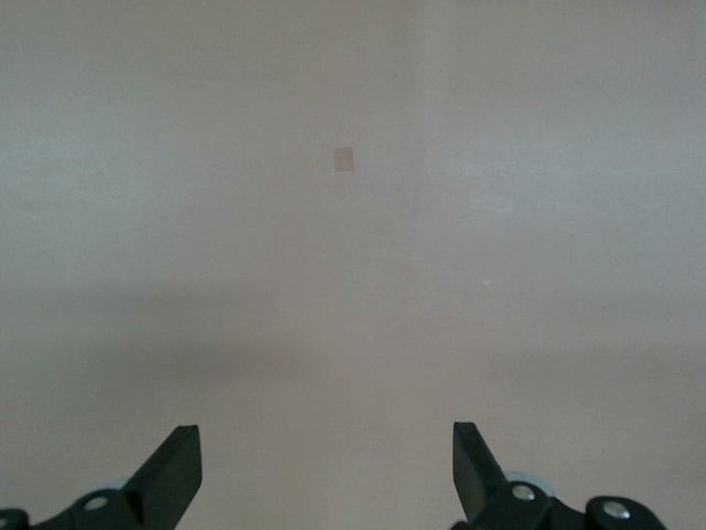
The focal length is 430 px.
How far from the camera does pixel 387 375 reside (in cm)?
57.4

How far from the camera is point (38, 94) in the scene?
0.514m

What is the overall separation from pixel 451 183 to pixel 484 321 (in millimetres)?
188

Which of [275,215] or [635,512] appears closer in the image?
[635,512]

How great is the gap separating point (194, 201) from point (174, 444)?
1.481 ft

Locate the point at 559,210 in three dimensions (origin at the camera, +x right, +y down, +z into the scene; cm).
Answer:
(26.7, -7.8, 55.9)

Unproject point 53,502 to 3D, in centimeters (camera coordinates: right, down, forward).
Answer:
(-40.8, 31.4, 57.2)

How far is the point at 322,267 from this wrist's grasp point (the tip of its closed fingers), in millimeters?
396

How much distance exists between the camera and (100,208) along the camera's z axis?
0.533 metres

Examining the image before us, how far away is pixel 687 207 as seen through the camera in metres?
0.566

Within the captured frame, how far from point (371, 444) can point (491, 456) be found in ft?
1.635

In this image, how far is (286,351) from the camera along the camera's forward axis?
1.852ft

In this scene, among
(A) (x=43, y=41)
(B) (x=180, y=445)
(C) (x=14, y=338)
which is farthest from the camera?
(C) (x=14, y=338)

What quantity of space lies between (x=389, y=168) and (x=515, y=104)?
180 mm

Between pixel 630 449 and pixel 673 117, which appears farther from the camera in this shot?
pixel 630 449

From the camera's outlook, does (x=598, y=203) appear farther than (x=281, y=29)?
Yes

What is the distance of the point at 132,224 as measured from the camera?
537 millimetres

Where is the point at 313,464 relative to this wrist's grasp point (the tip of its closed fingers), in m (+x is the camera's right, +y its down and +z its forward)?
(-0.048, 0.204, 0.420)

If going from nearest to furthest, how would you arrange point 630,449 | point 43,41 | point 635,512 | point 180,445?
point 635,512, point 180,445, point 43,41, point 630,449

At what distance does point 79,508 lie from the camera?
102mm

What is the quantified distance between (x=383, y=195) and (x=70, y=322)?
0.435 metres

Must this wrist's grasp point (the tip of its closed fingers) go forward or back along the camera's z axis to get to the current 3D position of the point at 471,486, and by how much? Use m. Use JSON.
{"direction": "back", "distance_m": 0.039}

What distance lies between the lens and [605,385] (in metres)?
0.589

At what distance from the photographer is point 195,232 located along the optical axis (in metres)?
0.542

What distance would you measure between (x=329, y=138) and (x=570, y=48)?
0.326m

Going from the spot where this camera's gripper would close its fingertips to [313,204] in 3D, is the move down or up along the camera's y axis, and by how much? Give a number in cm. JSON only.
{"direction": "up", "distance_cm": 14.5}

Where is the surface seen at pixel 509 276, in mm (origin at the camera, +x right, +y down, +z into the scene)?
(202, 9, 566)
